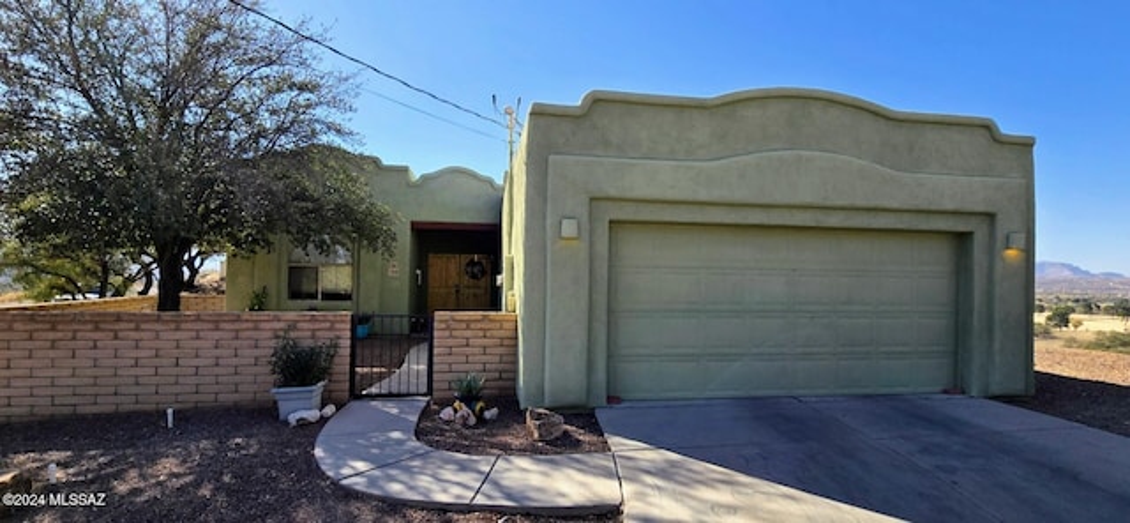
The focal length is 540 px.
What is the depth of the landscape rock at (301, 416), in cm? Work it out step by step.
Opposite edges: (286, 421), (320, 413)
Physical size ≈ 35.6 cm
Size in the image = sqrt((320 - 286)^2 + (421 - 413)^2) = 35 px
Distance = focal length * physical size / size in the image = 540 * 35.6 / 35 = 549.3 cm
